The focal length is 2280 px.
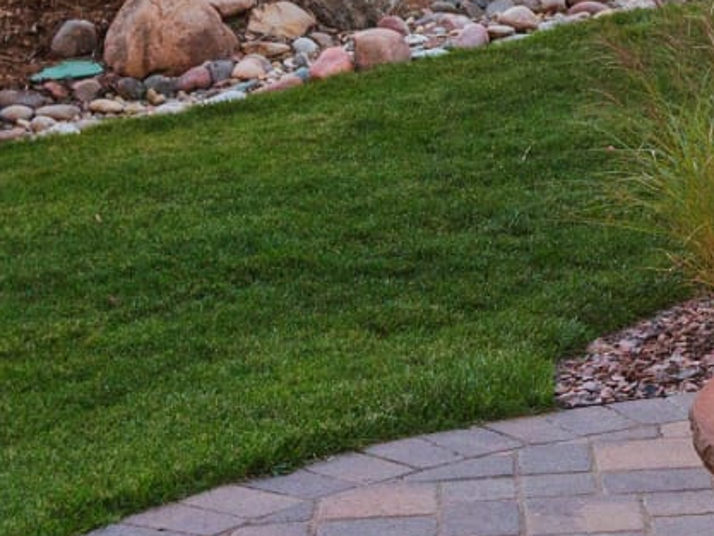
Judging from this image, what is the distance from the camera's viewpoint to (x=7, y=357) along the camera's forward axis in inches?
244

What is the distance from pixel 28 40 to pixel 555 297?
4.20 m

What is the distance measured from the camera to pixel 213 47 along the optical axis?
383 inches

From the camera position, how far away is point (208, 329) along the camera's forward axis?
6304mm

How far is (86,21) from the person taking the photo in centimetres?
1003

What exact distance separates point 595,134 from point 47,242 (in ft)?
6.23

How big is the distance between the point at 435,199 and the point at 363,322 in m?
1.19

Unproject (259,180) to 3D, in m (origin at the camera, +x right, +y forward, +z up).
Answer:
(-0.30, 7.79, 0.29)

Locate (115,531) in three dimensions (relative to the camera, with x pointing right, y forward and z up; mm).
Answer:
(-448, 4611, -509)

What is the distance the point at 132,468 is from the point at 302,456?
0.34m

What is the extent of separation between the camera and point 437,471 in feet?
16.0

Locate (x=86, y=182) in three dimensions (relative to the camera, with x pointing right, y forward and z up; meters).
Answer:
(-0.87, 8.01, 0.28)

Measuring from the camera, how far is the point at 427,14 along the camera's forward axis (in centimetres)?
1002

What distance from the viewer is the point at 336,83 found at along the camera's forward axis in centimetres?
910

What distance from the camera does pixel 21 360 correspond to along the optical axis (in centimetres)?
614

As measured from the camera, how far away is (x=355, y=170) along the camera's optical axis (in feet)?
25.6
